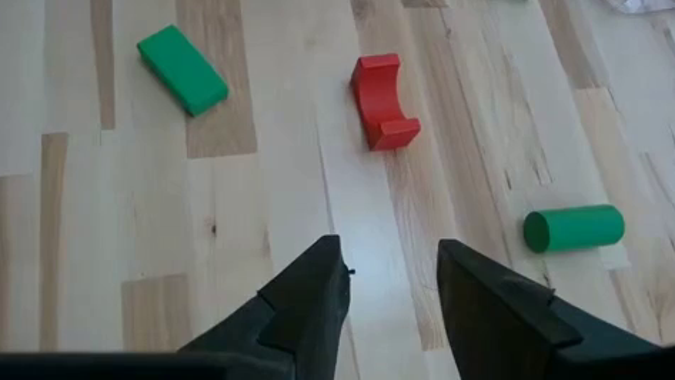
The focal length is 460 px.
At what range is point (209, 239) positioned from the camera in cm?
29.4

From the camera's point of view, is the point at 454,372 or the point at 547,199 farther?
the point at 547,199

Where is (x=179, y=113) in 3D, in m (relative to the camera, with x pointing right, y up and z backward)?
(-0.107, 0.052, -0.314)

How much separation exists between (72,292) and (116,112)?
0.116m

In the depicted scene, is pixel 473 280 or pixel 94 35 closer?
pixel 473 280

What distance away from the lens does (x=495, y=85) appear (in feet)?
1.204

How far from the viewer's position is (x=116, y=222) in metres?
0.287

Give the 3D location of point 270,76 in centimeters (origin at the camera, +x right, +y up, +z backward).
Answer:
(-4.8, 8.2, -33.4)

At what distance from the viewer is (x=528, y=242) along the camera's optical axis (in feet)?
1.073

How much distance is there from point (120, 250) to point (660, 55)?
0.472 m

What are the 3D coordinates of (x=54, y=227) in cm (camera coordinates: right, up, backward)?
(-16.9, -2.2, -27.9)

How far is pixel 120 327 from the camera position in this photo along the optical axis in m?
0.270

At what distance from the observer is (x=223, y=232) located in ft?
0.973

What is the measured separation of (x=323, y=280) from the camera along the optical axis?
3.24 inches

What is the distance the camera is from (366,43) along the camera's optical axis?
0.357 metres

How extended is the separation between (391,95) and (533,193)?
129 mm

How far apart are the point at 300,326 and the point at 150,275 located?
0.243 metres

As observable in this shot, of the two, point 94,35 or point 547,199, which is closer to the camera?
point 94,35

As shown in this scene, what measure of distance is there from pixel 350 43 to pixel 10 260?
0.868 ft

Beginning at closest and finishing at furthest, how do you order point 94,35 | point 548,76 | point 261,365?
point 261,365 → point 94,35 → point 548,76

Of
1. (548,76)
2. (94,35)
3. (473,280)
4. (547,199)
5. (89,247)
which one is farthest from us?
(548,76)

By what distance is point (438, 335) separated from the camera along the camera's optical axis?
0.301 m

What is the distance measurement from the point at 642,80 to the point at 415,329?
30.3cm
